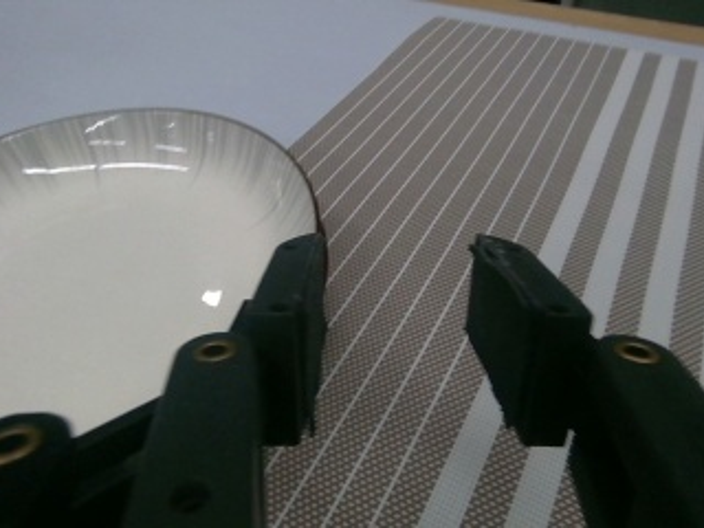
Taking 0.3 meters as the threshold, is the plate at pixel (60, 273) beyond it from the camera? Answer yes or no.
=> no
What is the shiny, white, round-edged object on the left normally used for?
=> Serving or holding food
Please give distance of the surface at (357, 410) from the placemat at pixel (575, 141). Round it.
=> roughly 0.20 meters
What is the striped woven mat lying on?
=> The striped mat is lying on a pale, smooth tabletop.
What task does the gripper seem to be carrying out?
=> It seems to be positioning its open jaws around the rim of a plate to grasp it or having just let go of it.
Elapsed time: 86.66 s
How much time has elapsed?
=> 86.66 s
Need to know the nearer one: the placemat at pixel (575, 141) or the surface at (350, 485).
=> Pretty sure it's the surface at (350, 485).
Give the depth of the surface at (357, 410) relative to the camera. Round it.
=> It's 0.17 meters away.
